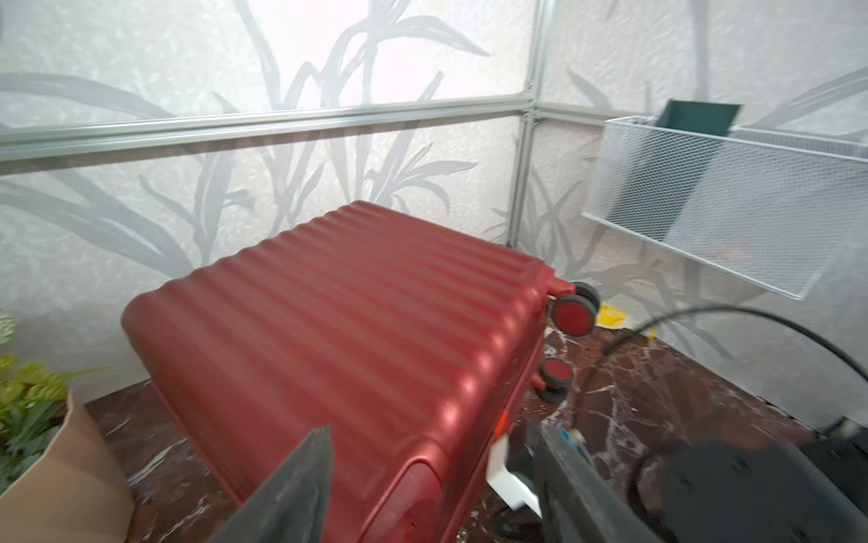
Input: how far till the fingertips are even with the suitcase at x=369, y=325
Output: around 19.9cm
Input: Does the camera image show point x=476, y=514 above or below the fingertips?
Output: below
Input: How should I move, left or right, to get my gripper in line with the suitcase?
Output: left
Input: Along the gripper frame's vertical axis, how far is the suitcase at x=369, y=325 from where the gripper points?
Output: down by 10.5cm
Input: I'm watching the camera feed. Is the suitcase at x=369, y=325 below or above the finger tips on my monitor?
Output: above
